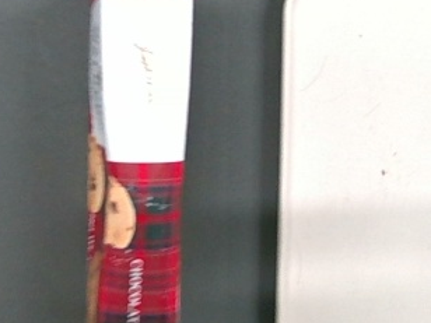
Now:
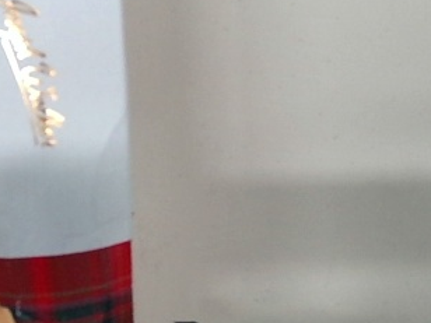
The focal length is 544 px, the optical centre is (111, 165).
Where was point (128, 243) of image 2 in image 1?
moved
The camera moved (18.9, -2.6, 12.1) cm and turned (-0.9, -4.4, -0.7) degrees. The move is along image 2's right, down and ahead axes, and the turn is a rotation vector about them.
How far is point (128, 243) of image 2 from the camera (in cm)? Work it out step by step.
Same point in image 1: it moved, so can't triangulate
Depth ≈ 11.4 cm
